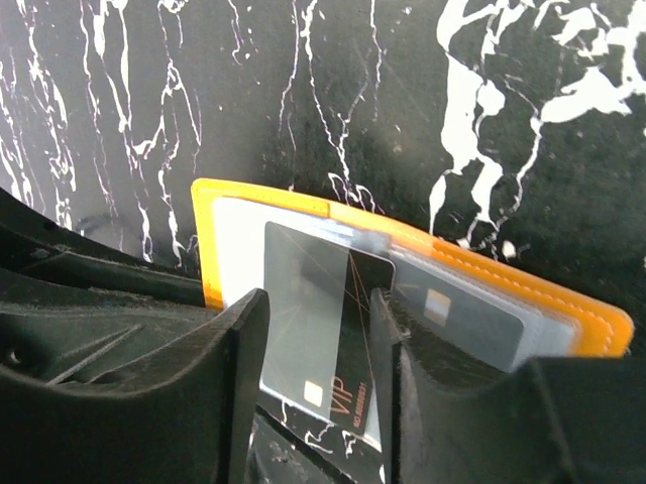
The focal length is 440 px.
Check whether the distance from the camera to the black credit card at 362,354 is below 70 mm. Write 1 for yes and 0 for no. 0
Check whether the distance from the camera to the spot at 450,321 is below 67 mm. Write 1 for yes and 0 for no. 0
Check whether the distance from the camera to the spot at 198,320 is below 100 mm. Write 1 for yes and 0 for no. 0
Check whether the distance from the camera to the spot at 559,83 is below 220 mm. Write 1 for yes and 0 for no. 1
